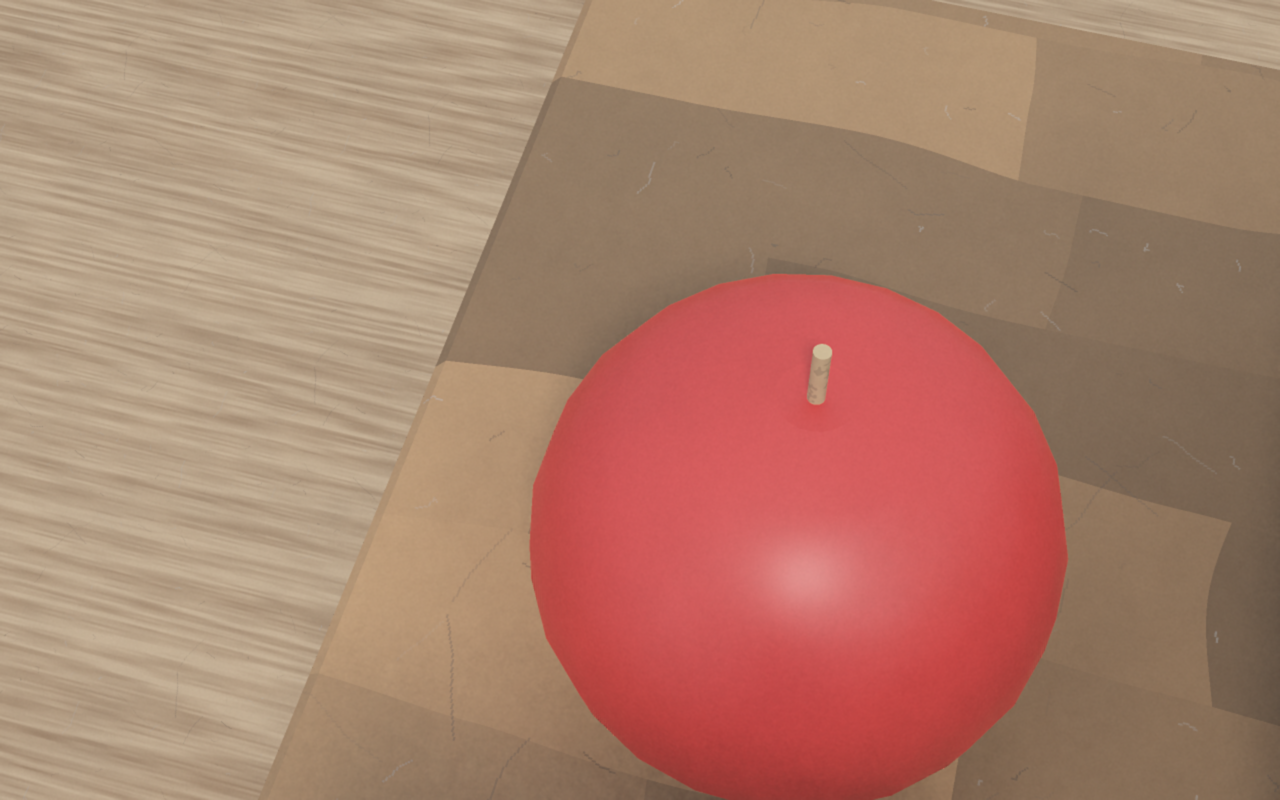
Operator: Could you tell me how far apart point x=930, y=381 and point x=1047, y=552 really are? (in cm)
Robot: 2.9 cm
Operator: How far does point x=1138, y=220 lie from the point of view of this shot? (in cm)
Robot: 39.7 cm
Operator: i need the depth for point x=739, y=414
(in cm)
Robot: 28.2 cm
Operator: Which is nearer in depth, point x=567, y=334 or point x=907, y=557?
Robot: Point x=907, y=557
